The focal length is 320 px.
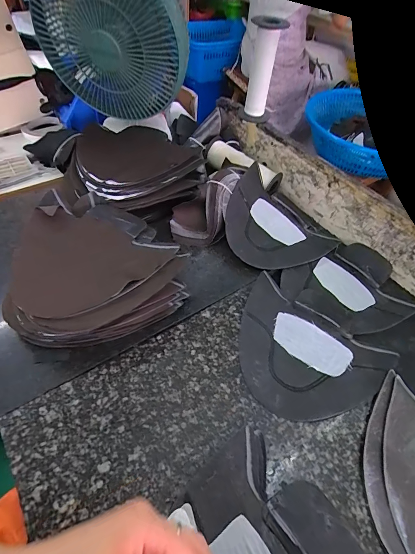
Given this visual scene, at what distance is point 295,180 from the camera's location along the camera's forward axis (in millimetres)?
574

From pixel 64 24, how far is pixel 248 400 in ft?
2.113

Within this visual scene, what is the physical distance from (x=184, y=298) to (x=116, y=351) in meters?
0.105

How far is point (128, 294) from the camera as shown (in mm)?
355

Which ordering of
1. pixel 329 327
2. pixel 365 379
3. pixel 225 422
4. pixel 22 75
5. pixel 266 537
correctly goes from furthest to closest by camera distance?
pixel 22 75 > pixel 329 327 > pixel 365 379 > pixel 225 422 > pixel 266 537

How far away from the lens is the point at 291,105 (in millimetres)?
1626

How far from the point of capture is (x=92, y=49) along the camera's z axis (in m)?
0.552

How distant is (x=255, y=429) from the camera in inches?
12.42

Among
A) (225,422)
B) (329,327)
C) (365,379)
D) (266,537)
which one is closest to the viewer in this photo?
(266,537)

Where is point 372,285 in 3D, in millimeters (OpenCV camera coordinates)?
(247, 13, 475)

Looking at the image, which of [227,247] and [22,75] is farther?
[22,75]

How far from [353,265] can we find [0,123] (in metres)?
0.808

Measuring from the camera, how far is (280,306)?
0.414 metres

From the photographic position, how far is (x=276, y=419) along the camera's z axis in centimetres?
32.4

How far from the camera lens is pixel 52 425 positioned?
30.8 centimetres

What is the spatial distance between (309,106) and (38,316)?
1497mm

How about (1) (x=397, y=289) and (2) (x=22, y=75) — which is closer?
(1) (x=397, y=289)

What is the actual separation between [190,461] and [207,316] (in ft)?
0.534

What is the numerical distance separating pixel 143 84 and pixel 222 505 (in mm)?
609

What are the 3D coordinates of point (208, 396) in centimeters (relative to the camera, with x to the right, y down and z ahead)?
(0.1, 12.6, 33.5)

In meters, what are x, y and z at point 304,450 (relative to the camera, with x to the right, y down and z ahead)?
(0.095, 0.169, 0.308)

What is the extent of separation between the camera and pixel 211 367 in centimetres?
35.8

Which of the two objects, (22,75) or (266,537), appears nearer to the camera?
(266,537)
